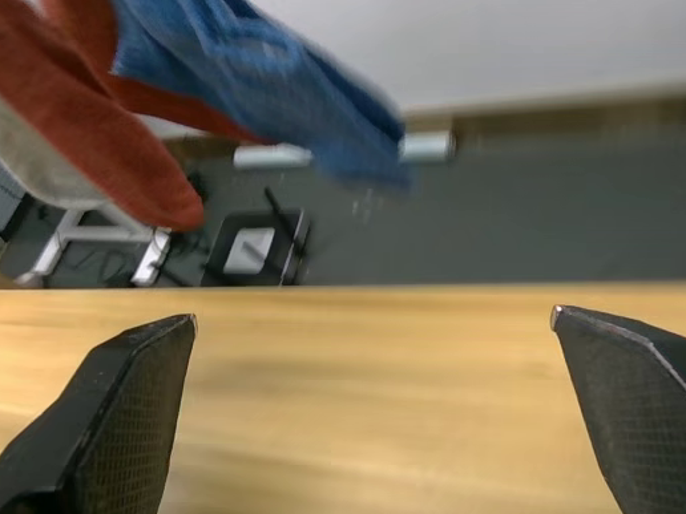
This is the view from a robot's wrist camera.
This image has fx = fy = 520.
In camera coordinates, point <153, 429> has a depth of 7.8 centimeters.
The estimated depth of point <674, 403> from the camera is 6.9 centimeters.
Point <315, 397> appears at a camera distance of 28.0 centimeters.
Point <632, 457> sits 7.8 centimeters from the camera.
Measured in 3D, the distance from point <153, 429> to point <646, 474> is 7.4 centimeters.
